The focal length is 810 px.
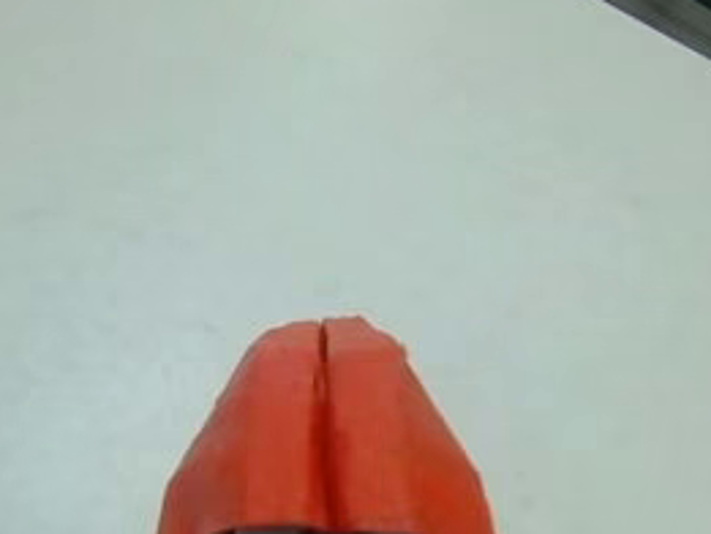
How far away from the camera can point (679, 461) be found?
0.270 m

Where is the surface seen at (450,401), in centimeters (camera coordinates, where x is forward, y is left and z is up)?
(26.0, -3.1, -4.3)

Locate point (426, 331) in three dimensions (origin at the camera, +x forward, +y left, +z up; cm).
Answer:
(28.1, -2.4, -2.2)

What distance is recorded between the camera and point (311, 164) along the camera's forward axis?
1.090ft

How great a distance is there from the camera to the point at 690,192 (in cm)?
40.4

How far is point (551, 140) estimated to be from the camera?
402 millimetres

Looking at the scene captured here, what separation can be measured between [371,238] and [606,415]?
105mm

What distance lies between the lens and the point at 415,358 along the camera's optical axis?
0.885ft

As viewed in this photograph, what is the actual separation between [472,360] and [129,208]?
0.128 meters

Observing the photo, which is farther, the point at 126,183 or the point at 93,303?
the point at 126,183

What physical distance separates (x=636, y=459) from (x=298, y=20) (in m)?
0.262

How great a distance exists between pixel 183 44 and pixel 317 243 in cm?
12.6

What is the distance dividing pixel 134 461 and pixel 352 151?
17.8cm

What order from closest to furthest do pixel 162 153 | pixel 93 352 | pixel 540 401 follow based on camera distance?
pixel 93 352 < pixel 540 401 < pixel 162 153

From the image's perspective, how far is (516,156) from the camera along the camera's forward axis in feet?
1.256

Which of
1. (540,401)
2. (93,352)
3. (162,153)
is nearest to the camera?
(93,352)

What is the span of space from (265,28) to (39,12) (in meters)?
0.100

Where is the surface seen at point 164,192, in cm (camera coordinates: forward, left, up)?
(29.5, 6.8, 2.6)

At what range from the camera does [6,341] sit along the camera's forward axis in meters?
0.227

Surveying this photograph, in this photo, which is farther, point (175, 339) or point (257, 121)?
point (257, 121)

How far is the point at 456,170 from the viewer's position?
360 millimetres

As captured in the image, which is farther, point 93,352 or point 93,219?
point 93,219

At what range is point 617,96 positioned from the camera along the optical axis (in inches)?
17.92
